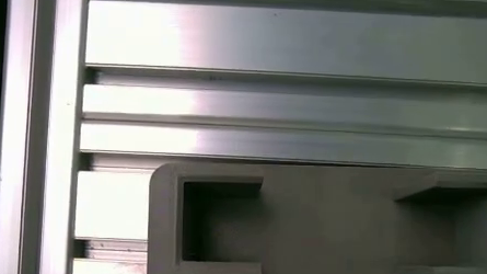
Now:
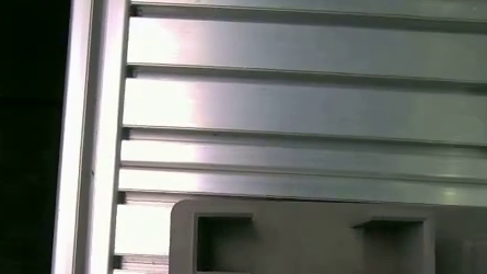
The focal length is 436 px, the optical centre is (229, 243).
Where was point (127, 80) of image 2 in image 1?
[91, 2]
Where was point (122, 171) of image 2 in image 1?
[84, 126]
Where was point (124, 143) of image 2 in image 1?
[87, 87]
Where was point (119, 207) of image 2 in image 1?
[82, 175]
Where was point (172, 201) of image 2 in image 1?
[152, 166]
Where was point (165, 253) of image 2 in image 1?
[143, 236]
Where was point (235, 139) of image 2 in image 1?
[238, 83]
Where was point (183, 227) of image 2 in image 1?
[165, 199]
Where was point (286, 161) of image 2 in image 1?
[306, 113]
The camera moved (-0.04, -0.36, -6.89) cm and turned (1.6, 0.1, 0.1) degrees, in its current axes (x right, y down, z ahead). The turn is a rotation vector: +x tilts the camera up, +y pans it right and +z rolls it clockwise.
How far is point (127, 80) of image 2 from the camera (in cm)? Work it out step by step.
Match in image 1: (91, 2)
Lens distortion: small
Without the rotation = (91, 2) rotated by (-1.6, -0.1, -0.1) degrees = (92, 18)
Disparity in y = 18 - 80 = -62 px
Pixels from centre = 18 - 243 = -225 px
Depth = (focal length * move down - pixels from centre * move ahead) / disparity = (436 * (-0.36) - (-225) * (-6.89)) / (-62) = (-156.96 - 1550.25) / (-62) = -1707.21 / (-62) = 27.5 cm
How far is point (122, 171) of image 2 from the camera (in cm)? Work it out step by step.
Match in image 1: (84, 126)
Lens distortion: small
Without the rotation = (84, 126) rotated by (-1.6, -0.1, -0.1) degrees = (84, 139)
Disparity in x = 84 - 122 = -38 px
Pixels from centre = 84 - 229 = -145 px
Depth = (focal length * move right - pixels from centre * move ahead) / disparity = (436 * (-0.04) - (-145) * (-6.89)) / (-38) = (-17.44 - 999.05) / (-38) = -1016.49 / (-38) = 26.7 cm
